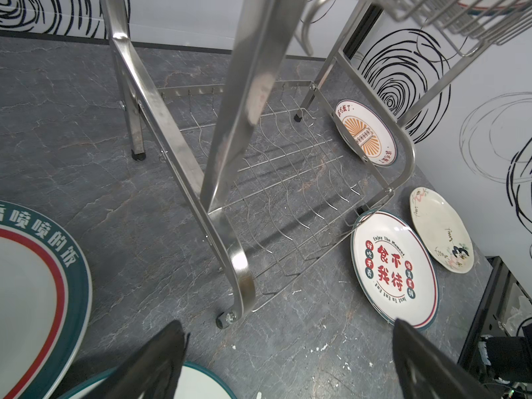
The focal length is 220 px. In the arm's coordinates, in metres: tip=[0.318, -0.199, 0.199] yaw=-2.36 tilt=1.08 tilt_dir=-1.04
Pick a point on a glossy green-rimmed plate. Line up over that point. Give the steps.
Glossy green-rimmed plate: at (31, 273)
Spot straight below the gripper: (212, 345)
Offset right in the image ≈ -0.167 m
Offset up in the image ≈ 0.050 m
Image right, in the arm's axes = (cos(yaw), sin(yaw)) = (cos(-2.36), sin(-2.36)) = (-0.710, -0.704)
Image up, in the arm's axes = (-sin(yaw), cos(yaw)) = (0.704, -0.710)
Move = offset right · image right + offset up · image up = -0.167 · (-0.710, -0.704) + 0.050 · (0.704, -0.710) = (0.154, 0.082) m
Target = tip + move = (0.318, -0.199) + (0.154, 0.082) = (0.472, -0.117) m
Distance to move = √(0.154² + 0.082²) = 0.174 m
Lined up already (within 0.02 m)? 0.174 ≥ 0.02, so no
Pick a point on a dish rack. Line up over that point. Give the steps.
Dish rack: at (275, 238)
Spot straight below the gripper: (212, 345)
Offset right in the image ≈ 0.071 m
Offset up in the image ≈ 0.128 m
Image right, in the arm's axes = (cos(yaw), sin(yaw)) = (cos(-2.36), sin(-2.36)) = (-0.710, -0.704)
Image up, in the arm's axes = (-sin(yaw), cos(yaw)) = (0.704, -0.710)
Move = offset right · image right + offset up · image up = 0.071 · (-0.710, -0.704) + 0.128 · (0.704, -0.710) = (0.040, -0.141) m
Target = tip + move = (0.318, -0.199) + (0.040, -0.141) = (0.358, -0.340) m
Distance to move = √(0.040² + (-0.141)²) = 0.147 m
Lined up already (within 0.02 m)? 0.147 ≥ 0.02, so no
